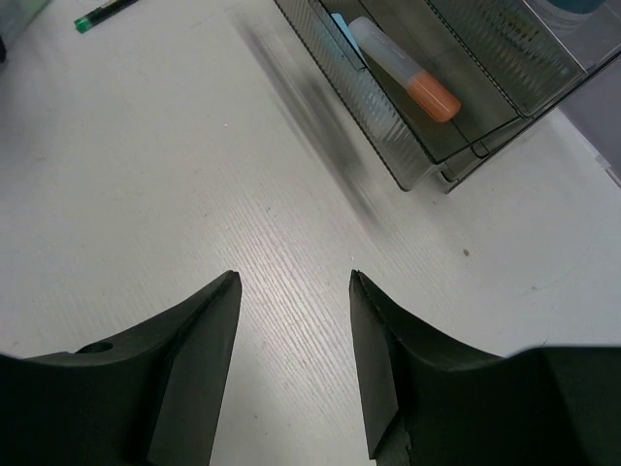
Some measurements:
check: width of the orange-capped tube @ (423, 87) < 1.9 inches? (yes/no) yes
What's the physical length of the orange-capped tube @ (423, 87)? around 4.7 inches
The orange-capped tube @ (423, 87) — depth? It's 12.2 inches away.
